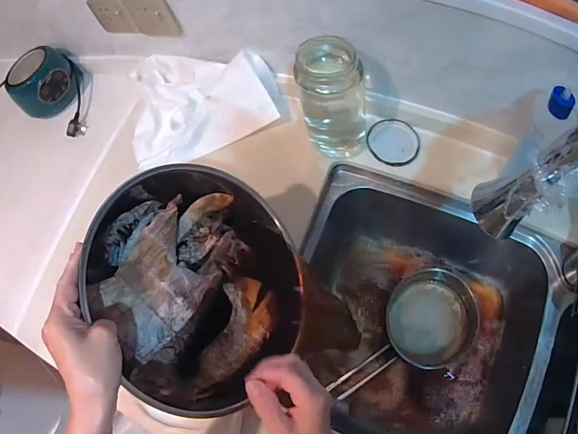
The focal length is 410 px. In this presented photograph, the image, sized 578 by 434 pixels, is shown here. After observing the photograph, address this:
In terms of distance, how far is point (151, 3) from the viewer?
23.16 inches

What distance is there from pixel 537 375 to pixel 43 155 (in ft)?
3.322

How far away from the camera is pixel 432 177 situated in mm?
617

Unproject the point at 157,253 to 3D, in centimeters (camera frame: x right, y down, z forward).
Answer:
(-12.7, 3.5, 38.0)

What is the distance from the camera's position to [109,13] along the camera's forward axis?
24.84 inches

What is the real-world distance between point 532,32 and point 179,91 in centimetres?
58.2

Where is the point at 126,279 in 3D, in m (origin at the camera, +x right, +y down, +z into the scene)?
(-0.153, 0.058, 0.362)

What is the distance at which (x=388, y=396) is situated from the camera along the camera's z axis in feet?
2.209

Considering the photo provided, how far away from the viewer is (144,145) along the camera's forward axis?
70.1 cm

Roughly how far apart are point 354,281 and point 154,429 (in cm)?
44.6

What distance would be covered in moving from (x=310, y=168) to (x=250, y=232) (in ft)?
0.609

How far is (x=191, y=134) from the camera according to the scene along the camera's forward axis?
0.683m

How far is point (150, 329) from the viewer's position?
1.178 feet

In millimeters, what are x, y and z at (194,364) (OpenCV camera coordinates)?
(-104, 167, 433)

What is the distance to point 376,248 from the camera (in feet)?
2.576

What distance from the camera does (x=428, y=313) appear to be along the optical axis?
73.2 cm

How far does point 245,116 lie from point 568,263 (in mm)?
572
